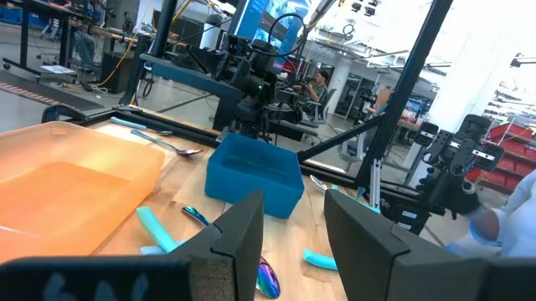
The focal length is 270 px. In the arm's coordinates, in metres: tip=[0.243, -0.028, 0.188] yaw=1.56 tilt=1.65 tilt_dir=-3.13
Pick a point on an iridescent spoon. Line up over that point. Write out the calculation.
Iridescent spoon: at (266, 285)
Where the gripper would land: below the image
Error right in the image ≈ 0.048 m
Error up in the image ≈ 0.173 m
Image right, in the arm's axes = (cos(yaw), sin(yaw)) = (cos(1.56), sin(1.56)) = (0.011, 1.000)
Image up, in the arm's axes = (-sin(yaw), cos(yaw)) = (-1.000, 0.011)
Move = error right · image right + error up · image up = 0.048 · (0.011, 1.000) + 0.173 · (-1.000, 0.011) = (-0.172, 0.050) m
Target = tip + move = (0.243, -0.028) + (-0.172, 0.050) = (0.071, 0.022) m
Distance to move = √((-0.172)² + 0.050²) = 0.179 m
Lined up already (within 0.02 m)? 0.179 ≥ 0.02, so no
